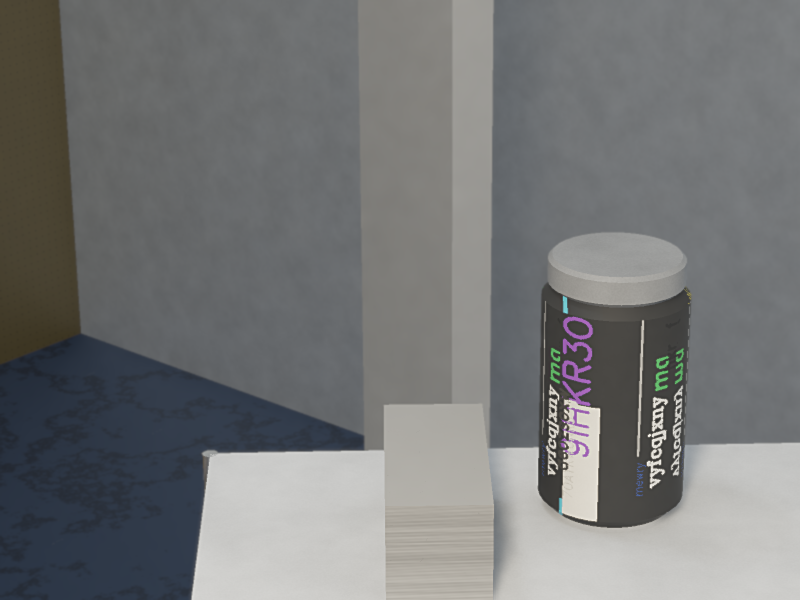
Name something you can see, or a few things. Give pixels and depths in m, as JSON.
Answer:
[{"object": "block", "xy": [437, 503], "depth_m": 0.948}]

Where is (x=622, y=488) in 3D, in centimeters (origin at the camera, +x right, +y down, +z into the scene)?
(10.6, 8.9, 101.9)

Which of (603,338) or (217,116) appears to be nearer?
(603,338)

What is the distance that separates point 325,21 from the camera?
165.59 inches

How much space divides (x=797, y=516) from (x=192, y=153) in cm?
360.9

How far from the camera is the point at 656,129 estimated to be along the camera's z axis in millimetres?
3756

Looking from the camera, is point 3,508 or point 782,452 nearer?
point 782,452

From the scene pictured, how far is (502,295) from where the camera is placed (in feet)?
13.466

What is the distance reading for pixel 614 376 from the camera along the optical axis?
998mm

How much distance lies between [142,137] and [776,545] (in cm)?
375.1

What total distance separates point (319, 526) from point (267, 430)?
11.386 feet

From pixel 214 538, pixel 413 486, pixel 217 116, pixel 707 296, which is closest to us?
pixel 413 486

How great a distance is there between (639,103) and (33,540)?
4.574 feet

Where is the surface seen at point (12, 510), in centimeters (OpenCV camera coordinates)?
(-75.0, 40.8, 416.1)

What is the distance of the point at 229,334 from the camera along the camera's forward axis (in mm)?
4659

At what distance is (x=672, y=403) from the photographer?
1.015 metres

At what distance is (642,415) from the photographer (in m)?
1.007

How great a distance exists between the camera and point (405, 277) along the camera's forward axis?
238.9 cm
